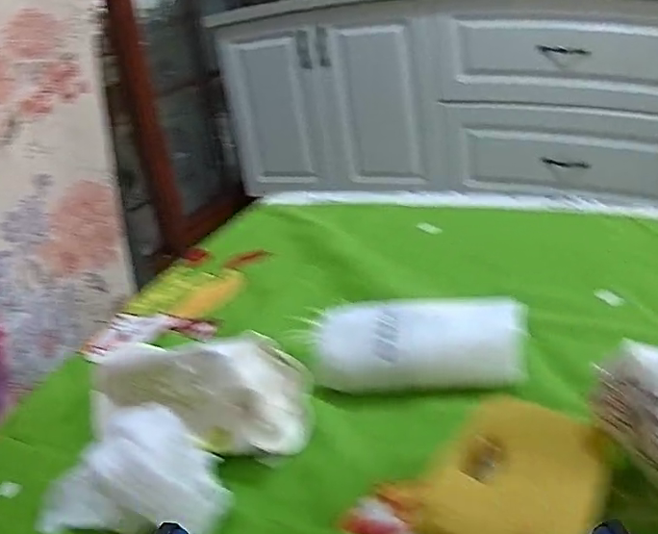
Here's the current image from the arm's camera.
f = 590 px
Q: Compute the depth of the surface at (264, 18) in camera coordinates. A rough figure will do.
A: 1.8 m.
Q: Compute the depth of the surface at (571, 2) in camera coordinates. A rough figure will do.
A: 1.4 m.
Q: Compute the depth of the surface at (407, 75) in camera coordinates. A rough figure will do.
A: 1.7 m.
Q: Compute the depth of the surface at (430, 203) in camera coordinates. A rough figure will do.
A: 0.5 m.
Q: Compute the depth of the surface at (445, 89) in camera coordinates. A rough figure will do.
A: 1.7 m.
